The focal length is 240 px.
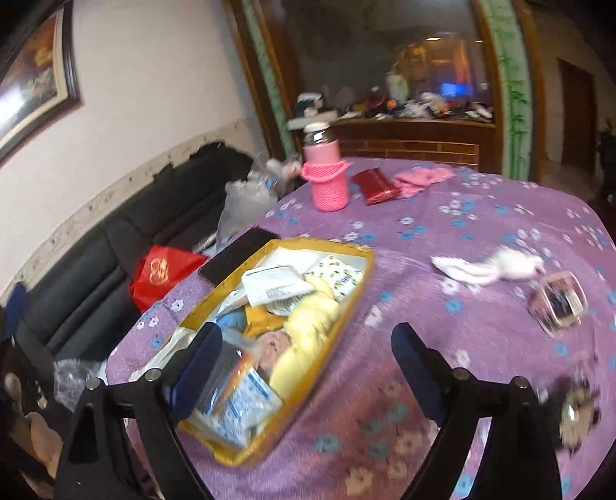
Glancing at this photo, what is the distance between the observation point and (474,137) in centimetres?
80.4

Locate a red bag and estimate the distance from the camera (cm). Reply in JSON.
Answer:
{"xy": [162, 269], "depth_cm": 86.5}

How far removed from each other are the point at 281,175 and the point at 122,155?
0.971 metres

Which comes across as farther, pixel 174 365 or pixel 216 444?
pixel 216 444

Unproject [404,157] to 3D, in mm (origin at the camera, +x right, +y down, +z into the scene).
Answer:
(497, -524, 1062)

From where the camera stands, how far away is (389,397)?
190mm

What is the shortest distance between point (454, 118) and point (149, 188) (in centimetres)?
160.3

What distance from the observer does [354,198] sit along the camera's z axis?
0.527 meters

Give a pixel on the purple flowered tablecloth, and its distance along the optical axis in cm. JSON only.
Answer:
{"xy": [481, 215], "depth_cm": 36.9}

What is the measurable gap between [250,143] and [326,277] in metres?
1.715

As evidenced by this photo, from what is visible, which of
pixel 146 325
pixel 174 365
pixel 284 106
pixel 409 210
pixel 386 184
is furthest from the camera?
pixel 284 106

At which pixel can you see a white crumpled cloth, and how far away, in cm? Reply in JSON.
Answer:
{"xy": [489, 267], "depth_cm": 25.2}

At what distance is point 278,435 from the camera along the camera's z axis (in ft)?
0.539

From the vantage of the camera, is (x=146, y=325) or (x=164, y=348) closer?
(x=164, y=348)

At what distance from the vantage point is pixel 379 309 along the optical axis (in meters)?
0.272

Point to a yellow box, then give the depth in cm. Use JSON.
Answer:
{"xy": [349, 304], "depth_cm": 24.4}

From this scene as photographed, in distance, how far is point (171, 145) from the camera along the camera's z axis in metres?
1.183

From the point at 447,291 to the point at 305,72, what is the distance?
5.234 ft

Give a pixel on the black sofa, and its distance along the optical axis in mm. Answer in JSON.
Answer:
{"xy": [116, 239], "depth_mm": 849}

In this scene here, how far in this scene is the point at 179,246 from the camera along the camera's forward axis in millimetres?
1062

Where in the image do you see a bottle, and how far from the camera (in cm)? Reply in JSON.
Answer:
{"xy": [327, 181], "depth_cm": 45.1}

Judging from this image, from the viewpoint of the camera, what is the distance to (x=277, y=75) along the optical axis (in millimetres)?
1141

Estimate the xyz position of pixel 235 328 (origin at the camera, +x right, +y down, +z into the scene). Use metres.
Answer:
(-0.088, 0.084, 0.271)
